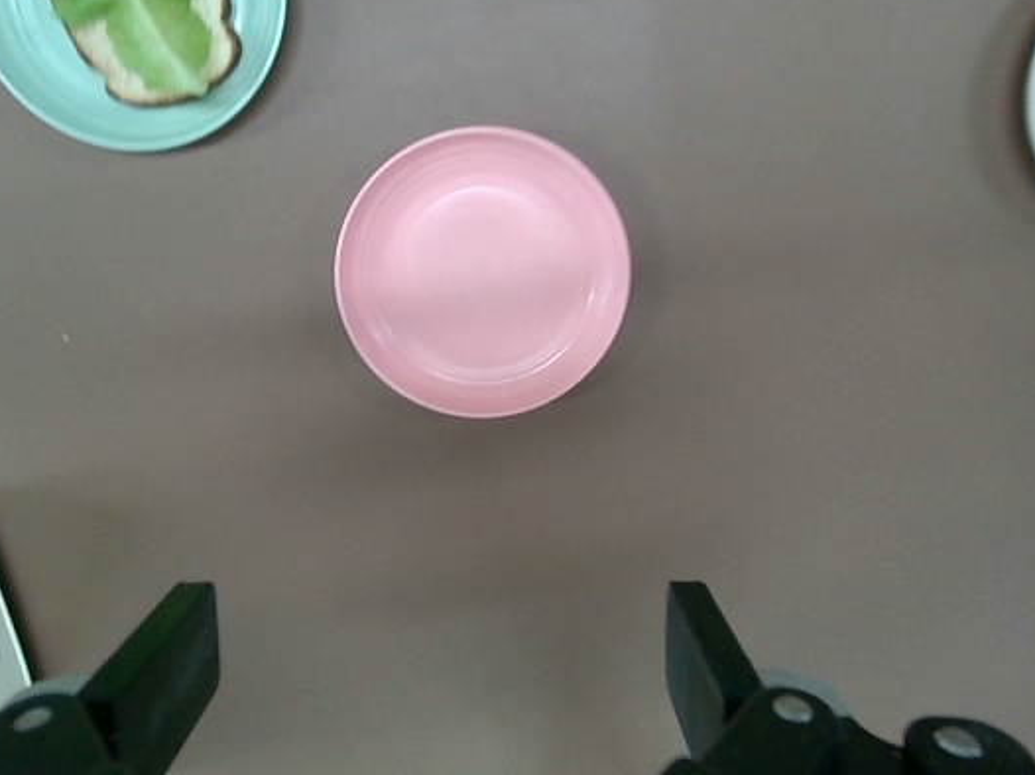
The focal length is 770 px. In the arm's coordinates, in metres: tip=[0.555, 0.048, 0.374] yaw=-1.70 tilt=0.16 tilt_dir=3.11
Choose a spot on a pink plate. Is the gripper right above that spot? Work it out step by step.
Pink plate: at (483, 254)
Where the gripper would land: (468, 267)
Offset right in the image ≈ 0.011 m
Offset up in the image ≈ 0.009 m
Image right, in the arm's axes = (cos(yaw), sin(yaw)) = (cos(-1.70), sin(-1.70)) = (-0.129, -0.992)
Image up, in the arm's axes = (-sin(yaw), cos(yaw)) = (0.992, -0.129)
Move = offset right · image right + offset up · image up = 0.011 · (-0.129, -0.992) + 0.009 · (0.992, -0.129) = (0.008, -0.012) m
Goal = tip + move = (0.555, 0.048) + (0.008, -0.012) = (0.563, 0.036) m
Length of the move = √(0.008² + (-0.012)²) = 0.014 m
Lined up (within 0.02 m)? 0.014 < 0.02, so yes
